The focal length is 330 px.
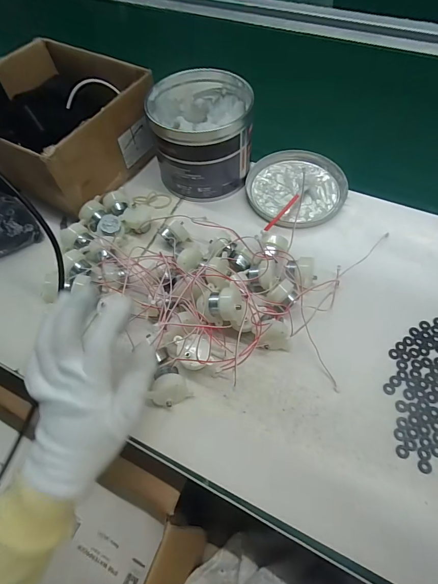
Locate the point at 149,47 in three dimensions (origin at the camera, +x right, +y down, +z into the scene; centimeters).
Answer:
(-21.9, -77.0, 103.5)

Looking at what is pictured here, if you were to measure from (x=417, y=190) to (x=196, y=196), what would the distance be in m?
0.646

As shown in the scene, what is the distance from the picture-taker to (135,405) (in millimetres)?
275

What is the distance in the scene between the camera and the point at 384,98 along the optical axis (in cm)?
80.4

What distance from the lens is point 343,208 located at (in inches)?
16.61

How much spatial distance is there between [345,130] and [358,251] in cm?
65.8

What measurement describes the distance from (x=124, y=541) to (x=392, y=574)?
28.3 cm

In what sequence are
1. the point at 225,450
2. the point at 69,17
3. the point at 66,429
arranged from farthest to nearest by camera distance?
the point at 69,17 → the point at 225,450 → the point at 66,429

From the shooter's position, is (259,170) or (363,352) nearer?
(363,352)

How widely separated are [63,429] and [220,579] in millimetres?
265

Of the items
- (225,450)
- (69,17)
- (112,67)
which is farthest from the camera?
(69,17)

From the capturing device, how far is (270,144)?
0.989 m

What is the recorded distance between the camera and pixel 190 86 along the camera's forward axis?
17.26 inches

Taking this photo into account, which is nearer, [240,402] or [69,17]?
[240,402]

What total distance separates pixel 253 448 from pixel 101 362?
0.499 feet

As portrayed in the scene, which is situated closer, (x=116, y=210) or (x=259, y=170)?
(x=116, y=210)

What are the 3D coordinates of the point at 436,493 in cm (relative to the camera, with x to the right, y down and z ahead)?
(17.6, 16.3, 26.7)

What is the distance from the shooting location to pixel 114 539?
1.240 feet

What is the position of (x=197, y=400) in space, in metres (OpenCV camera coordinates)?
(-0.020, 0.104, 0.315)

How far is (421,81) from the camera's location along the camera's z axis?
2.433 feet

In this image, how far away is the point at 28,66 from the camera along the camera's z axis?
0.455 meters

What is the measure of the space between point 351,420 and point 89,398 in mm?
229

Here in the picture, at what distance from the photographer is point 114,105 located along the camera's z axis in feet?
1.269
